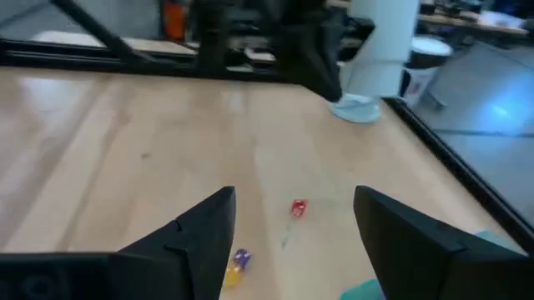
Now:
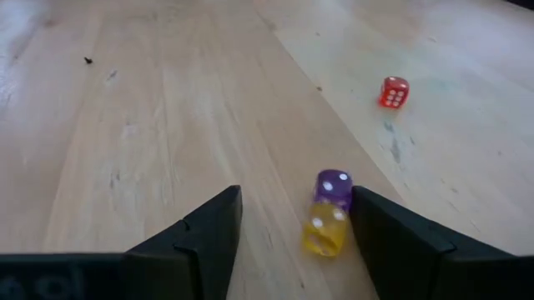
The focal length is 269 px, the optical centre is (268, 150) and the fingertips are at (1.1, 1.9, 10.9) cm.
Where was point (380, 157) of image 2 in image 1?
[275, 244]
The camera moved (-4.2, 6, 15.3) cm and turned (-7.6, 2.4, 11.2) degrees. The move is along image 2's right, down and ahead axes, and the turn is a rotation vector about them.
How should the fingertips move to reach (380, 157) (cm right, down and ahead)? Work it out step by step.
Match in image 1: (275, 244)
Lens distortion: small
Corrected for the turn = (275, 244) rotated by (7.6, -2.4, -11.2) degrees = (278, 204)
Shift in x = 278 - 380 = -102 px
Pixels from centre = 278 - 268 = 10 px
Depth = (focal length × move right - pixels from centre × move ahead) / shift = (269 × (-4.2) - 10 × 15.3) / (-102) = (-1129.8 - 153) / (-102) = -1282.8 / (-102) = 12.6 cm
Right of the camera = (x - centre x) × depth / focal length = (380 - 268) × 12.6 / 269 = 5.2 cm
Down from the camera = (y - centre y) × depth / focal length = (157 - 150) × 12.6 / 269 = 0.3 cm
From the fingertips = (right, down, depth) - fingertips = (5.2, 0.3, 12.6) - (1.1, 1.9, 10.9) = (4.1, -1.6, 1.7) cm
Would closing now pinch that exact spot? no
